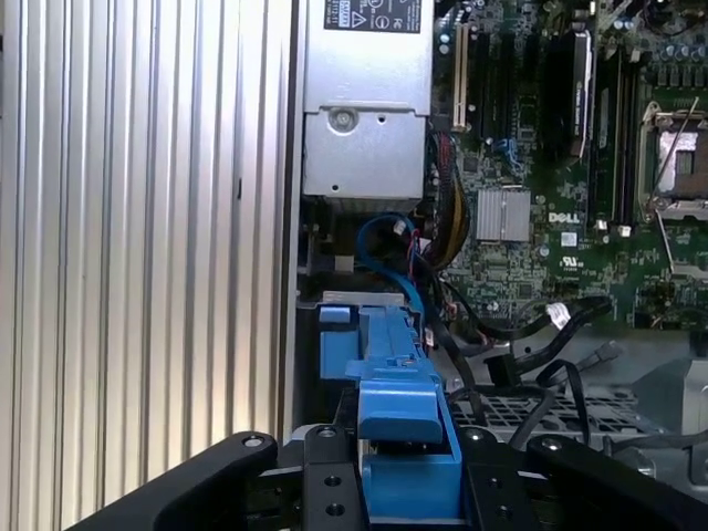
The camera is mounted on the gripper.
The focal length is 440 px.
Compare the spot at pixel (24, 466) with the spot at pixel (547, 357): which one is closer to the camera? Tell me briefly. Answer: I'd say the spot at pixel (547, 357).
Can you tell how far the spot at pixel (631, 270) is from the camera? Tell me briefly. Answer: 14.7 inches from the camera.
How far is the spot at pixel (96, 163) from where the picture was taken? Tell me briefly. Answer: Maybe 15.7 inches.
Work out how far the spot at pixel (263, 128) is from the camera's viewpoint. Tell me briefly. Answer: Estimated at 15.6 inches.
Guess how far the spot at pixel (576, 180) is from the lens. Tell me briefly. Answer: Roughly 14.6 inches from the viewpoint.
